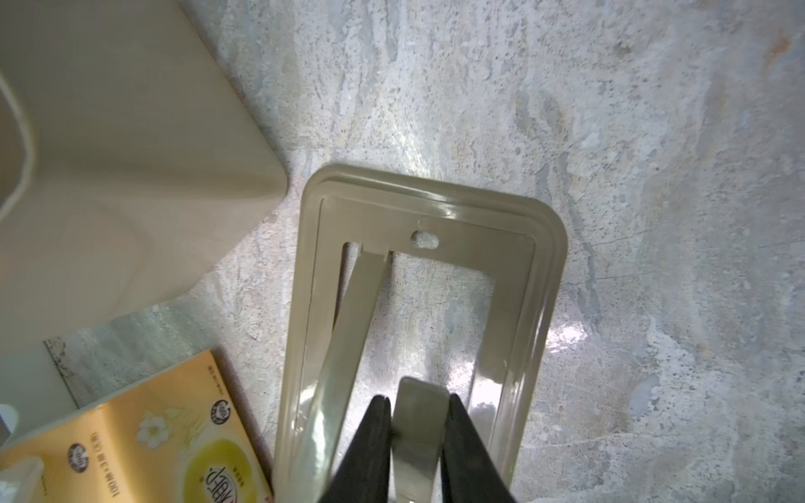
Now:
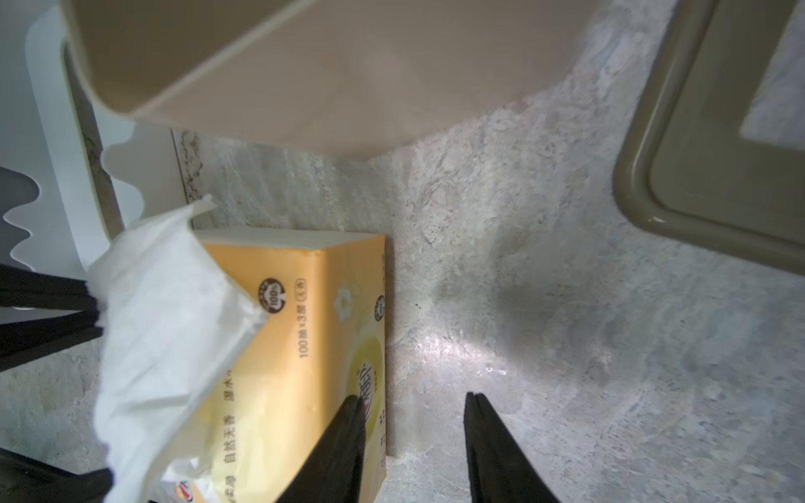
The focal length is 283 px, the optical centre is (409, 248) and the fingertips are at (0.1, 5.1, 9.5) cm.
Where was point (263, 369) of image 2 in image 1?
out of view
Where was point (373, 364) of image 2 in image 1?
[228, 463]
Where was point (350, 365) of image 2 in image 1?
[185, 478]
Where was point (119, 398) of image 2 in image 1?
out of view
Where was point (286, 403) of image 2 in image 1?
out of view
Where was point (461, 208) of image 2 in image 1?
[265, 304]
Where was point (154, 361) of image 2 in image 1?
out of view
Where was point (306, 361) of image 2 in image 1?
[120, 497]
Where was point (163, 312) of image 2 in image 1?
out of view
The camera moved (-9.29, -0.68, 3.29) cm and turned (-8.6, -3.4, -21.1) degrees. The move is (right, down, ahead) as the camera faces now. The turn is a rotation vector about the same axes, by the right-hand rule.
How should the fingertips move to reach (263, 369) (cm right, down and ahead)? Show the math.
In image 1: out of view, so can't triangulate
Depth ~ 10.1 cm
Right of the camera ~ -5.2 cm
Down from the camera ~ 4.0 cm
From the fingertips = (right, down, depth) - fingertips = (-5.2, 4.0, 10.1) - (0.1, 5.1, 9.5) = (-5.3, -1.1, 0.6) cm
If I closed now, would that point be between the fingertips? no
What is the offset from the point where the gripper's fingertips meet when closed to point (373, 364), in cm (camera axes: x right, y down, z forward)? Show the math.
In image 1: (228, 463)
Lens distortion: small
Without the rotation = (228, 463) rotated by (8.6, 3.4, 21.1) degrees = (213, 332)
Shift in x = 213 - 373 = -160 px
Pixels from centre = 213 - 409 = -196 px
Depth = (focal length * move right - pixels from centre * move ahead) / shift = (283 * (-9.29) - (-196) * 3.29) / (-160) = (-2629.07 - (-644.84)) / (-160) = -1984.23 / (-160) = 12.4 cm
Right of the camera ~ -1.6 cm
Down from the camera ~ 4.8 cm
From the fingertips = (right, down, depth) - fingertips = (-1.6, 4.8, 12.4) - (0.1, 5.1, 9.5) = (-1.7, -0.3, 2.9) cm
If I closed now, would that point be between the fingertips? no
